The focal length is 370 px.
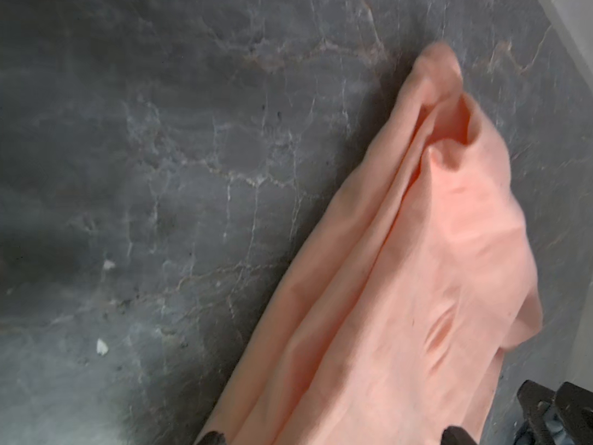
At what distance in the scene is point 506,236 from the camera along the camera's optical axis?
19.4cm

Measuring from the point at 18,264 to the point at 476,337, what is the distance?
21.3 cm

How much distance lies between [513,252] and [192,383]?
0.181 m

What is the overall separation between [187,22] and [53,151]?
0.051 metres

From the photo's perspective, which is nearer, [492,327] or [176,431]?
[176,431]

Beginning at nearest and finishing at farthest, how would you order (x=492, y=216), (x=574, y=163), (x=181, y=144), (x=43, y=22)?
(x=43, y=22) < (x=181, y=144) < (x=492, y=216) < (x=574, y=163)

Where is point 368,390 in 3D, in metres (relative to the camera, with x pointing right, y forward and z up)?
(0.031, 0.151, -0.067)

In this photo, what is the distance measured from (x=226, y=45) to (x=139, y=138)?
40 millimetres

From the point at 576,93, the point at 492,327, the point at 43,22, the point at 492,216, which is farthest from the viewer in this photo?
the point at 576,93

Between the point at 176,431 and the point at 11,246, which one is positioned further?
the point at 176,431

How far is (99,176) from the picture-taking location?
110 mm

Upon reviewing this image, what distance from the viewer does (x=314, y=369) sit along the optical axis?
14.0 centimetres

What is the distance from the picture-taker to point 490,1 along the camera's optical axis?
218mm

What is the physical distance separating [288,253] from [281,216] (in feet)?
0.052

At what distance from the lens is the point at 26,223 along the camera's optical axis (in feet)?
0.333

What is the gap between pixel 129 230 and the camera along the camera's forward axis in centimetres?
11.7

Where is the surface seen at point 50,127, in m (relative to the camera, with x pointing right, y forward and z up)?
(-0.061, 0.102, 0.022)

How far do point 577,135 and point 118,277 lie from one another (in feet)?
1.479

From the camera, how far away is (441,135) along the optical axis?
0.549 ft

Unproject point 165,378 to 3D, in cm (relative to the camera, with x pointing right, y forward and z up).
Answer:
(-4.5, 13.1, -5.1)

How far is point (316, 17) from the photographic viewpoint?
14.4 centimetres

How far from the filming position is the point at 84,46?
10.3 cm

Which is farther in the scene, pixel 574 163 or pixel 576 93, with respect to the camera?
pixel 574 163
